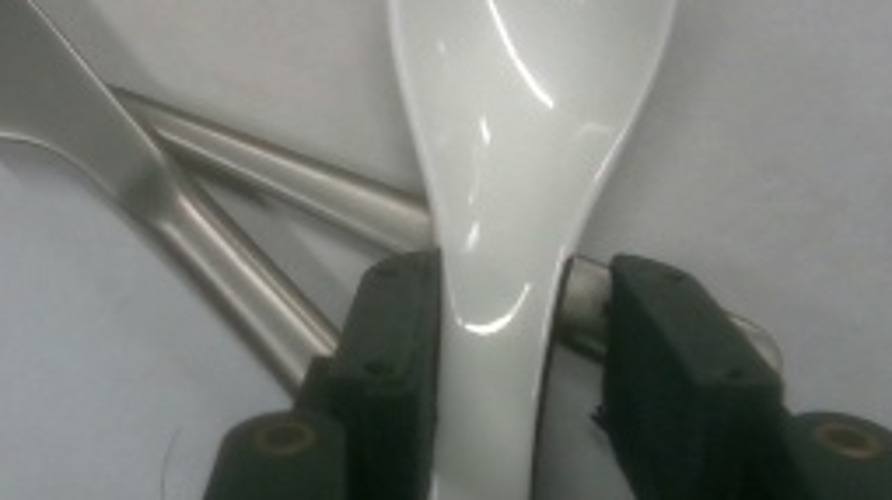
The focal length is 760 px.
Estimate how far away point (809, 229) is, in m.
0.12
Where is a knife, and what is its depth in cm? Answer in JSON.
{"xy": [5, 64], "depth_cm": 12.7}
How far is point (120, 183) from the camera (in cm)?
12.1
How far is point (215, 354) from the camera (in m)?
0.12
